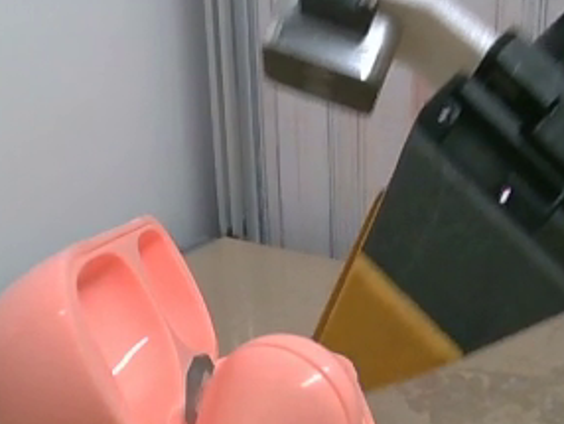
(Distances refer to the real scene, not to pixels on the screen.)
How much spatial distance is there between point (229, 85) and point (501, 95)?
2.482 ft

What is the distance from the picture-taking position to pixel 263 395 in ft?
0.22

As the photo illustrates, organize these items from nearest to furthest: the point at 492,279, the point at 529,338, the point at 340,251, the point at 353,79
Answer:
the point at 492,279 → the point at 353,79 → the point at 529,338 → the point at 340,251

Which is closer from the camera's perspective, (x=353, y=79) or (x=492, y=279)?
(x=492, y=279)

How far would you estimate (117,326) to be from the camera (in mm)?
75

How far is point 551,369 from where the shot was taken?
0.62 meters

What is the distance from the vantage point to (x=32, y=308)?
61mm

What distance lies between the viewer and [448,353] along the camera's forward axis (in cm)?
19.3

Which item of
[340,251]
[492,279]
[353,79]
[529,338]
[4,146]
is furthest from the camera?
[340,251]

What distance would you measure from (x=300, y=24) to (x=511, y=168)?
82mm

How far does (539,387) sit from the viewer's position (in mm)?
594

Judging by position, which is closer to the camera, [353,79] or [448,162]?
[448,162]

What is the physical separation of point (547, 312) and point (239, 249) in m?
0.72

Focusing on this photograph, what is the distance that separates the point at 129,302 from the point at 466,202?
0.426ft

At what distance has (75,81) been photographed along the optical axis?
83.4cm

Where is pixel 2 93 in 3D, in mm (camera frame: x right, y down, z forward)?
(-277, -117, 761)

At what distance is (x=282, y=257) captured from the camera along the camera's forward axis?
0.87 metres

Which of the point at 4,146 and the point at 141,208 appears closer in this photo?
the point at 4,146

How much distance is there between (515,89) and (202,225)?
864mm

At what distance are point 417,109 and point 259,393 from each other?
2.587 feet

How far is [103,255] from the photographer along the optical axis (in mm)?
77

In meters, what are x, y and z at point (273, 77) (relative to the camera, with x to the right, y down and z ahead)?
(-0.003, -0.046, 0.263)

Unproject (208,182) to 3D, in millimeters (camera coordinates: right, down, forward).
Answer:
(-99, -39, 1036)
